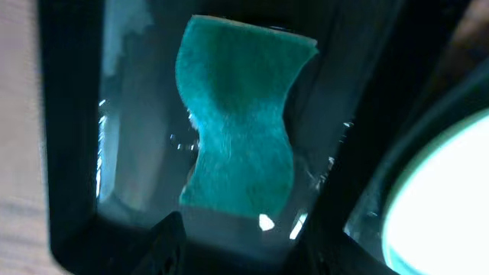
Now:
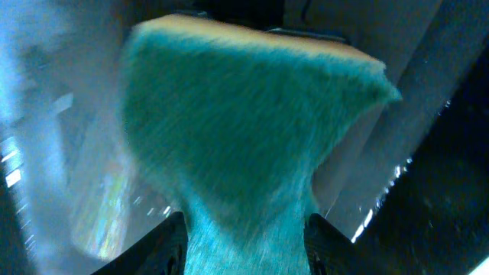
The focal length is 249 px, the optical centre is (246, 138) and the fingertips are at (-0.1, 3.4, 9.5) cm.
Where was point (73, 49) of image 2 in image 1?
[154, 33]
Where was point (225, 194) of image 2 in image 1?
[229, 107]
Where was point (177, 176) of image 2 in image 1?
[203, 97]
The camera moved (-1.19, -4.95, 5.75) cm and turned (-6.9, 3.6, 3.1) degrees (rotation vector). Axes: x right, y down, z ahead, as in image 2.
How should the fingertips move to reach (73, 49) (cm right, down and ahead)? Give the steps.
Match in image 1: (154, 33)
Lens distortion: small
With the camera's turn undone = (154, 33) rotated by (6.9, -3.6, -3.1) degrees = (122, -2)
Parallax in y = -2 - 49 = -51 px
Pixels from centre = -2 - 138 = -140 px
Depth = (focal length · move down - pixels from centre · move ahead) / parallax = (249 · (-4.95) - (-140) · 5.75) / (-51) = (-1232.55 - (-805)) / (-51) = -427.55 / (-51) = 8.4 cm
Right of the camera = (x - centre x) · depth / focal length = (73 - 246) · 8.4 / 249 = -5.8 cm
Down from the camera = (y - centre y) · depth / focal length = (49 - 138) · 8.4 / 249 = -3.0 cm
From the fingertips = (right, down, depth) - fingertips = (-5.8, -3.0, 8.4) - (-0.1, 3.4, 9.5) = (-5.7, -6.4, -1.1) cm
Would closing now pinch that exact spot? no
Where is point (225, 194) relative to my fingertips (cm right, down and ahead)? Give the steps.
Match in image 1: (229, 107)
Lens distortion: small
With the camera's turn undone = (229, 107) rotated by (6.9, -3.6, -3.1) degrees = (210, 77)
Parallax in y = 77 - 194 = -117 px
Pixels from centre = 77 - 138 = -61 px
Depth = (focal length · move down - pixels from centre · move ahead) / parallax = (249 · (-4.95) - (-61) · 5.75) / (-117) = (-1232.55 - (-350.75)) / (-117) = -881.8 / (-117) = 7.5 cm
Right of the camera = (x - centre x) · depth / focal length = (225 - 246) · 7.5 / 249 = -0.6 cm
Down from the camera = (y - centre y) · depth / focal length = (194 - 138) · 7.5 / 249 = 1.7 cm
From the fingertips = (right, down, depth) - fingertips = (-0.6, 1.7, 7.5) - (-0.1, 3.4, 9.5) = (-0.5, -1.7, -2.0) cm
Would closing now pinch that exact spot? no
